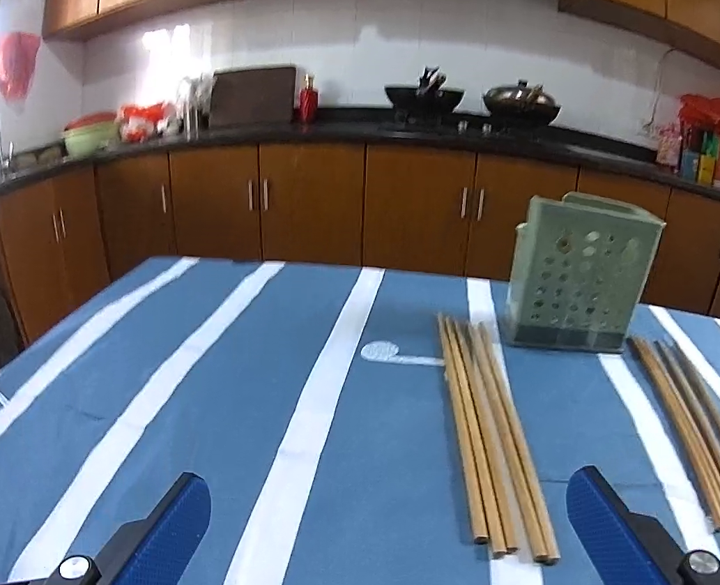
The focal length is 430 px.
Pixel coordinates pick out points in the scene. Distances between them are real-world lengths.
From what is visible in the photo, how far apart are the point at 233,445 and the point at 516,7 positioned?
7.053 feet

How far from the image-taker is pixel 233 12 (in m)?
1.758

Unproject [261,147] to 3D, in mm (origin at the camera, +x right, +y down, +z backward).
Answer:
(-356, -525, -1459)

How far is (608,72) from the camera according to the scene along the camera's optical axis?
1656 millimetres

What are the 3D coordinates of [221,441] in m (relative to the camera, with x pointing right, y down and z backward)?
(-0.094, 0.096, -0.265)

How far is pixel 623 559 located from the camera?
0.066 meters

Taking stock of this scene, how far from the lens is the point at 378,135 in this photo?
1411 mm

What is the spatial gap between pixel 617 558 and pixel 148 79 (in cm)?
252.3

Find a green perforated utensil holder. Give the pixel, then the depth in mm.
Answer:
(583, 275), 353 mm

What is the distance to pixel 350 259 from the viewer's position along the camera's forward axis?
160.0 cm

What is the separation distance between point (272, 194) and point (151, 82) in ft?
3.911

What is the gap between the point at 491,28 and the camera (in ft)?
5.493

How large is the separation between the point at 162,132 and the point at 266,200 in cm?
88.6

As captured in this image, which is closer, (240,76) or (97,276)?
(97,276)

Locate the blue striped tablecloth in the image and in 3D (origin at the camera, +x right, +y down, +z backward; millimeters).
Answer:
[126,386], at (-195, 71, -313)

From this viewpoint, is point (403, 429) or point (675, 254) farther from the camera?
point (675, 254)

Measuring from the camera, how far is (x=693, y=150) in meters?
1.594

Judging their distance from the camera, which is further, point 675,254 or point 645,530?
point 675,254

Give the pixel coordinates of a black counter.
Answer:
(321, 128)

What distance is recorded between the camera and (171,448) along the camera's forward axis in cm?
25.4
